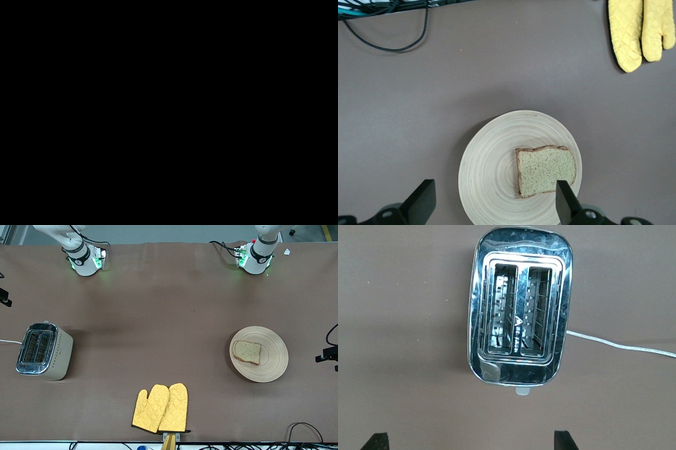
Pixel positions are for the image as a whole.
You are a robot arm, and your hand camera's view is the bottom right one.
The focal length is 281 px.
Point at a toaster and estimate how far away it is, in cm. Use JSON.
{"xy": [521, 305], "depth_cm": 43.3}
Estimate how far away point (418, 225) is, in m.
0.584
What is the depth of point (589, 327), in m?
0.618
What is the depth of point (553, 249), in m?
0.417
